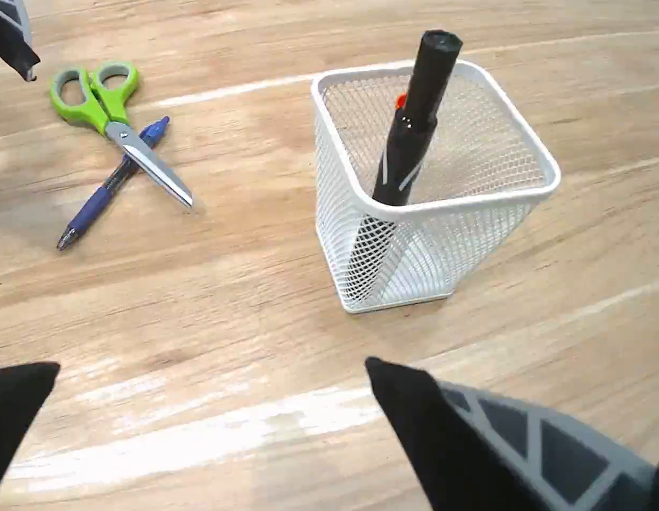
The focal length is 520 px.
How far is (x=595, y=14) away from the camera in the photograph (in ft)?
1.91

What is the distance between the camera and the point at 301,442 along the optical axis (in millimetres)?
264

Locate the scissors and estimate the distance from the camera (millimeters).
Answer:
(107,121), 364 millimeters

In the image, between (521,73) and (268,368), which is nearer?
(268,368)

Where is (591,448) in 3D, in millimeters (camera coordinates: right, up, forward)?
(39, -28, 78)

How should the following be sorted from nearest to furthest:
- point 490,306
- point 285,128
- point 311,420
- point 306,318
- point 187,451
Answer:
point 187,451 < point 311,420 < point 306,318 < point 490,306 < point 285,128

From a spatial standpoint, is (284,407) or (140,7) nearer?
(284,407)

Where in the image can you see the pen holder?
(432, 189)

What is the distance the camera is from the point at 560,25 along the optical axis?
1.818ft

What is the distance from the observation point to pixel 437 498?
0.09 meters

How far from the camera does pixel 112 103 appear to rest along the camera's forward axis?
375mm

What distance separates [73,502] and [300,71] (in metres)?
0.37

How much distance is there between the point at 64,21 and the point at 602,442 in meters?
0.56

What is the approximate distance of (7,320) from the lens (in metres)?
0.27

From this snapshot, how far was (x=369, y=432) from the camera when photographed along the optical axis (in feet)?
0.89

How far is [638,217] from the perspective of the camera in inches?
15.44

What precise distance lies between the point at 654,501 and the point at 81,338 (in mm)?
277

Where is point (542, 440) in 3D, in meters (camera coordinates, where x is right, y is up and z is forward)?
(0.033, -0.028, 0.083)

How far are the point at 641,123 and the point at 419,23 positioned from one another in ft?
0.73
